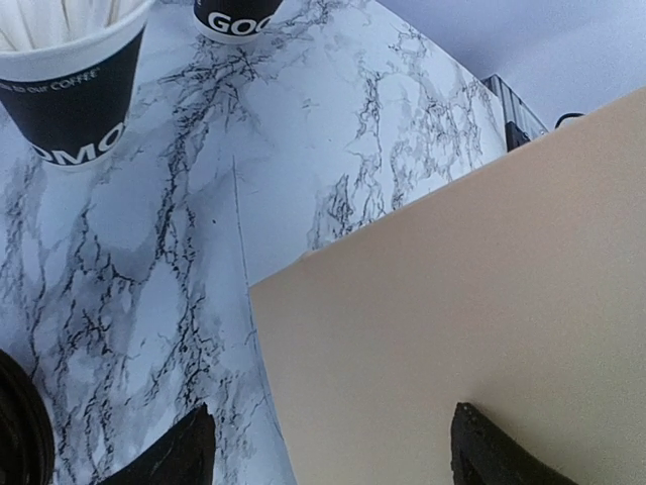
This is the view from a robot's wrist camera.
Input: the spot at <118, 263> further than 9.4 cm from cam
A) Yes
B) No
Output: A
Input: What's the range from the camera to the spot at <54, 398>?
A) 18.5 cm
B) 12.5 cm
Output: B
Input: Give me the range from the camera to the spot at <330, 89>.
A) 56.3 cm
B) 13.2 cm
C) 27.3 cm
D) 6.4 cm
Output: C
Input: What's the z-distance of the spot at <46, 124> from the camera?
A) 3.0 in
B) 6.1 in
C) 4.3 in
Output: C
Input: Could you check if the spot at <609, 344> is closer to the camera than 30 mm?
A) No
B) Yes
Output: A
